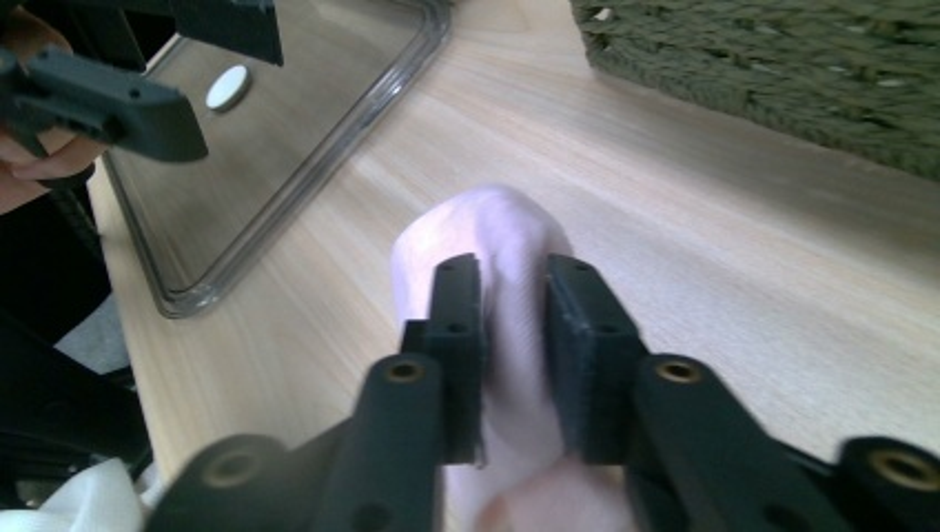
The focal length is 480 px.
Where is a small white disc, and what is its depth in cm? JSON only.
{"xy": [231, 87], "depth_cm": 30.6}
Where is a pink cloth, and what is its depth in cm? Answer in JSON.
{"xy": [488, 238], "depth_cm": 11.3}
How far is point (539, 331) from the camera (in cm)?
9.4
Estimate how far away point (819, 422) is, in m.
0.103
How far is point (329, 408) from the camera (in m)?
0.165
